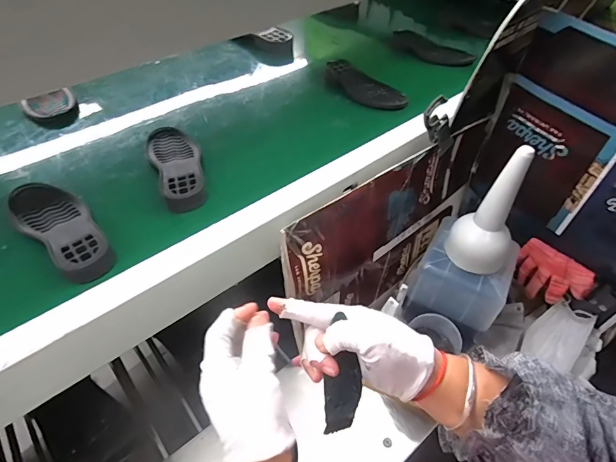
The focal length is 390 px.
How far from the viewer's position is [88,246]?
0.45 metres

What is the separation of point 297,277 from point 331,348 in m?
0.24

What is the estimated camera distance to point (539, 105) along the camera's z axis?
58.9 cm

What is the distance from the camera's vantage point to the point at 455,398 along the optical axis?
1.086 ft

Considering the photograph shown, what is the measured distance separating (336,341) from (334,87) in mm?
557

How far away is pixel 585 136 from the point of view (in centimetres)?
55.3

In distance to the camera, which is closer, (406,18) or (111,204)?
(111,204)

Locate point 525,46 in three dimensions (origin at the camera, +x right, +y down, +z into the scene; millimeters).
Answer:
(320, -272, 574)

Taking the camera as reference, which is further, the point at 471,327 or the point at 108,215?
the point at 471,327

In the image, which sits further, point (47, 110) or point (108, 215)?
point (47, 110)

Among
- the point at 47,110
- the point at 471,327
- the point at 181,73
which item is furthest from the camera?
the point at 181,73

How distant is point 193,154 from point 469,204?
0.54 m

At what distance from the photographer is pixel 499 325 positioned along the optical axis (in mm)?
703

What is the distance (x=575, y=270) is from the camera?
25.90 inches

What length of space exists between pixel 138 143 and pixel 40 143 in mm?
166

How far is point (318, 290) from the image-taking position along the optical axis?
61.9cm

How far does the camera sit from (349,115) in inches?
28.23

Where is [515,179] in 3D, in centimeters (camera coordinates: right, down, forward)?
(27.0, -6.6, 50.8)

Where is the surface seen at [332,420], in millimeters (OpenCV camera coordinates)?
(24, 183, 378)

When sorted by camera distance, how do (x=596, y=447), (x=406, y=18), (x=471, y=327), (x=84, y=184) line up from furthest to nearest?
(x=406, y=18), (x=471, y=327), (x=84, y=184), (x=596, y=447)

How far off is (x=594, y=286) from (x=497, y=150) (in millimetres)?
277

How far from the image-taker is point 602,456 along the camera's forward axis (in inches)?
11.73

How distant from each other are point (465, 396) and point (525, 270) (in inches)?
17.85
